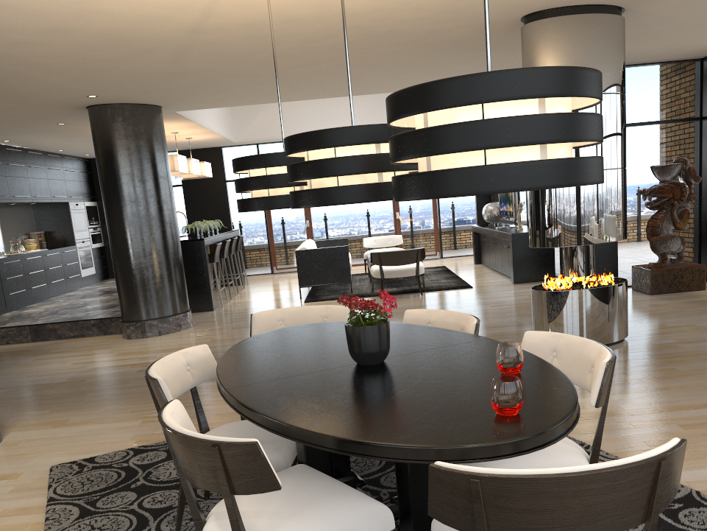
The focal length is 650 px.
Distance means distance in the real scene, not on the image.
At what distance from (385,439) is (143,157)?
6.80 meters

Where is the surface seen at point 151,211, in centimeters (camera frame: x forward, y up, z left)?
(790, 64, 241)

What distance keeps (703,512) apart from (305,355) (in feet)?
5.97

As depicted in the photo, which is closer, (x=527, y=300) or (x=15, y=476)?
(x=15, y=476)

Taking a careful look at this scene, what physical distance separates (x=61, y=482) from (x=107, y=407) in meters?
1.49

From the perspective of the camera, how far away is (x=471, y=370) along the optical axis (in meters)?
2.40

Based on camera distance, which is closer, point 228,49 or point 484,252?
point 228,49

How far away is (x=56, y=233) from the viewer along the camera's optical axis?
12.5 metres

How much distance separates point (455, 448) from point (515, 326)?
5.16m

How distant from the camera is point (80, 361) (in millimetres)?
6857

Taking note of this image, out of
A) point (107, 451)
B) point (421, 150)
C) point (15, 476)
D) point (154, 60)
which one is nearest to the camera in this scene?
point (421, 150)

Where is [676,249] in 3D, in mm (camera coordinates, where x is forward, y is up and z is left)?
(7741, 191, -3850)

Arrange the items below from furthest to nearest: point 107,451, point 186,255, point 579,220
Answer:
1. point 186,255
2. point 579,220
3. point 107,451

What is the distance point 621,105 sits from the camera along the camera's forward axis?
17.7 feet

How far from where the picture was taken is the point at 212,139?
12.3 meters

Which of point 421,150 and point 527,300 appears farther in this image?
point 527,300

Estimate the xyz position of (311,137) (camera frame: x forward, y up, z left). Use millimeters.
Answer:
(2311, 442, 145)

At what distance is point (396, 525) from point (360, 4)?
350 centimetres

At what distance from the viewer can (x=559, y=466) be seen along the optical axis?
2.31 m

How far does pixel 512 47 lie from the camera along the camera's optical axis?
6.52 metres

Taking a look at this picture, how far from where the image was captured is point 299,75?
697 centimetres

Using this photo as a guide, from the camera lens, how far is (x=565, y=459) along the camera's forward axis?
2.35 m

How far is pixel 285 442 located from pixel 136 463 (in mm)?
1474
